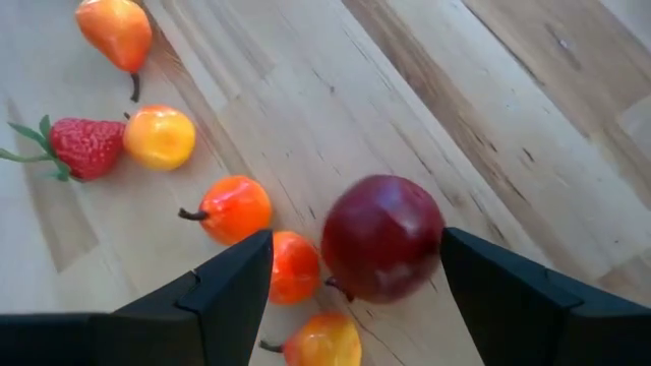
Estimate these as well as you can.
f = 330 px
[request] From the camera's view, to reach the strawberry at pixel (x=79, y=142), which way must the dark red pomegranate at pixel (x=382, y=229) travel horizontally?
[reply] left
[request] Does the orange fruit at pixel (x=159, y=132) need to be pushed right or left to be horizontally centred in the photo?
[reply] right
[request] Which vertical direction in the image leads the gripper toward the orange fruit at pixel (x=159, y=132)?
[reply] up
[request] which way vertically in the image should the gripper go to move toward the strawberry at pixel (x=79, y=142), down or up?
[reply] up
[request] In the frame, which way do you look from the orange fruit at pixel (x=159, y=132) to find the dark red pomegranate at pixel (x=382, y=229): down or up?
[reply] down
